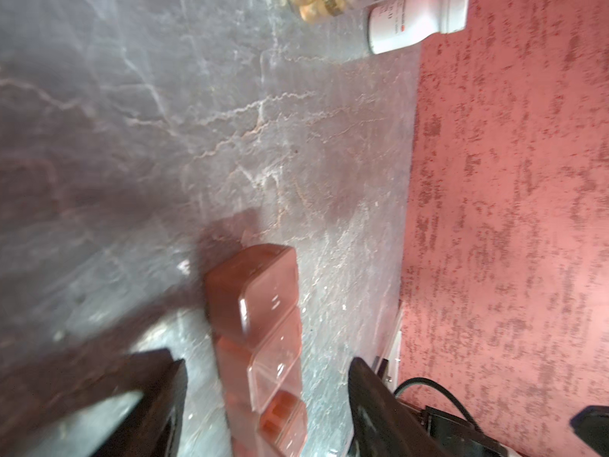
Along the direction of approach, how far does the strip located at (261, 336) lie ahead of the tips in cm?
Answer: 1.0 centimeters
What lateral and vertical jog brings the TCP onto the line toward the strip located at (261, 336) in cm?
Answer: Left: 0.1 centimeters, up: 0.8 centimeters
